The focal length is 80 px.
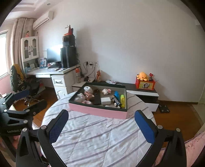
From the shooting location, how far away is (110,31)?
3.489 feet

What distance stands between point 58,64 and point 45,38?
98.6 centimetres

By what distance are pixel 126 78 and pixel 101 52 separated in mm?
630

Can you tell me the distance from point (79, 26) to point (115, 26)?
67.8 cm

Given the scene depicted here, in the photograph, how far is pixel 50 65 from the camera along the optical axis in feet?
5.122

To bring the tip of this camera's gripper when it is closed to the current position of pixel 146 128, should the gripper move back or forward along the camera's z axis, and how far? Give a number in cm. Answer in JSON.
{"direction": "back", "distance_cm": 5.5}

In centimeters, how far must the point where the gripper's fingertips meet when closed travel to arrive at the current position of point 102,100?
27.0

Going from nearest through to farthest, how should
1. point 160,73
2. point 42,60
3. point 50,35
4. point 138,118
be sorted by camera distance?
point 138,118 < point 160,73 < point 50,35 < point 42,60

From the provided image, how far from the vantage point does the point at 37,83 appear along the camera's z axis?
4.721 ft

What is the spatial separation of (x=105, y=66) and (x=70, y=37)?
2.681 ft

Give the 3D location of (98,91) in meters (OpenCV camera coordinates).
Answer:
(-0.014, 0.023, 0.502)

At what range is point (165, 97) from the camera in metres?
1.301

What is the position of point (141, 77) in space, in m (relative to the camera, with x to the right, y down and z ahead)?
(0.637, -0.161, 1.105)

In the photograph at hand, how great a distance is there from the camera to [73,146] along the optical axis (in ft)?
0.658

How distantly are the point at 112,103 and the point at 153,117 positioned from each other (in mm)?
226

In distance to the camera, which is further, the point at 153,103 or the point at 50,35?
the point at 50,35

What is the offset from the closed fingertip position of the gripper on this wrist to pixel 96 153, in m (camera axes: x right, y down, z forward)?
(-0.015, 0.164, 0.054)

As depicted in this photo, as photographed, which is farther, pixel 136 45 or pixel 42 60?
pixel 42 60

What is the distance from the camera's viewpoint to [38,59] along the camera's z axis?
162.8 centimetres

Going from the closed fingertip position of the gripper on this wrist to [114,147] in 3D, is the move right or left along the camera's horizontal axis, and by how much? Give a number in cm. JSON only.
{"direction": "right", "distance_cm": 4.2}

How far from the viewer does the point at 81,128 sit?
27.1 cm

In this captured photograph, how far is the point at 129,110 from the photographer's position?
0.360 m

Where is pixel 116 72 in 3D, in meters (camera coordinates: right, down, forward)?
(0.274, -0.273, 1.359)

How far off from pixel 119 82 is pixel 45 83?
6.889 feet

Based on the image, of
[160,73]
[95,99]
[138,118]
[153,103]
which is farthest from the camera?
[160,73]
